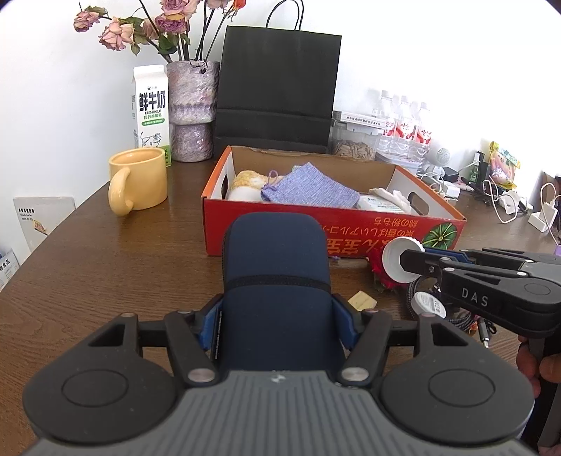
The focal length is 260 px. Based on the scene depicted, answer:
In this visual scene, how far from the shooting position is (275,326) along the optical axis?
115 millimetres

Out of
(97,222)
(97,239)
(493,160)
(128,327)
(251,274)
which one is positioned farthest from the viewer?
(493,160)

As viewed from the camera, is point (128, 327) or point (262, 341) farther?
point (262, 341)

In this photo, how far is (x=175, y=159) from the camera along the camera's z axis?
579 mm

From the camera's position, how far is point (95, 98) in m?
0.554

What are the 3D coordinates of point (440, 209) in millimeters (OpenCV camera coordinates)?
(240, -37, 338)

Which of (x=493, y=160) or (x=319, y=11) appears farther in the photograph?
(x=493, y=160)

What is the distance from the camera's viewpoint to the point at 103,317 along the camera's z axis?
0.632 ft

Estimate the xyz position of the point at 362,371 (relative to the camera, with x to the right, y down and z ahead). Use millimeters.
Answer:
(22, 36, 60)

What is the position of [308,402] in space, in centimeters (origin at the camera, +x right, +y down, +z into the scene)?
(0.6, 3.7, 4.9)

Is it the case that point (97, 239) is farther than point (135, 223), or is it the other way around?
point (135, 223)

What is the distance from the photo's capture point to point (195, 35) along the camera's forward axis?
1.577 ft

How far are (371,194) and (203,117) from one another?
1.282 feet

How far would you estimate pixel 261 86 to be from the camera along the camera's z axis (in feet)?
1.640

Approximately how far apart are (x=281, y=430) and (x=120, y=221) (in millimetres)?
379

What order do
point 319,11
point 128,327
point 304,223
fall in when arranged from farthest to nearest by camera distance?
point 319,11
point 304,223
point 128,327

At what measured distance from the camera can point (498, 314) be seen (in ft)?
0.317

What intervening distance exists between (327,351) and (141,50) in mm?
778

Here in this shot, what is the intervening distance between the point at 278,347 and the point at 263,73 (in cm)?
54.6

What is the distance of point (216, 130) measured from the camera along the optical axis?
54.3 cm

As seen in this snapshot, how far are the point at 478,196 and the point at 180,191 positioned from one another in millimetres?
823

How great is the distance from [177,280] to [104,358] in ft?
0.660

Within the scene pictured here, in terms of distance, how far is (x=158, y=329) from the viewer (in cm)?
8.7
